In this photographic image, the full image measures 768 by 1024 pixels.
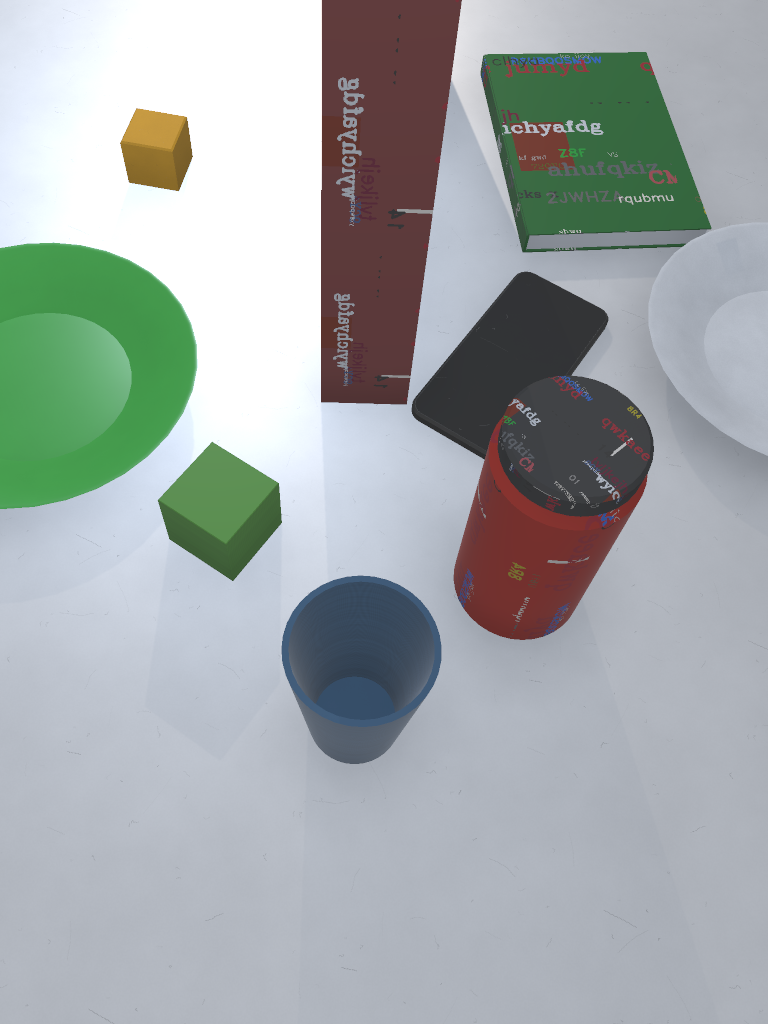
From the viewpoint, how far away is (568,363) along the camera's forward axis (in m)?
0.602

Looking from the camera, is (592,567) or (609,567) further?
(609,567)

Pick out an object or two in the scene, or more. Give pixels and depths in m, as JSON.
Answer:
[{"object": "block", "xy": [221, 510], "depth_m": 0.494}]

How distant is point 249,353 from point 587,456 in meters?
0.278

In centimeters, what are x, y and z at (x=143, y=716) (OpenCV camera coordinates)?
(-12.3, 10.4, 48.5)

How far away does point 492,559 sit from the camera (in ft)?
1.485

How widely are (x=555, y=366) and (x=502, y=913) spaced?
324mm

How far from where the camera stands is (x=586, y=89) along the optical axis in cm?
72.1

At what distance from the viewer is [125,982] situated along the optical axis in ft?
1.397

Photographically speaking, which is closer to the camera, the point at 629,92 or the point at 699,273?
the point at 699,273

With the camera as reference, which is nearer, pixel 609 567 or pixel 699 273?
pixel 609 567

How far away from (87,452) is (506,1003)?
364 mm

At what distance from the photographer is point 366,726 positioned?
38.8 cm

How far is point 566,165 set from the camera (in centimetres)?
67.9

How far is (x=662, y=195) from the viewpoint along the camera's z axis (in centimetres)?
67.0

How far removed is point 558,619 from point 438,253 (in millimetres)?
287

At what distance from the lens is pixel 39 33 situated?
742 mm

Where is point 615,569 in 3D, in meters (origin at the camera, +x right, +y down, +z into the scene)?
(0.132, 0.033, 0.542)
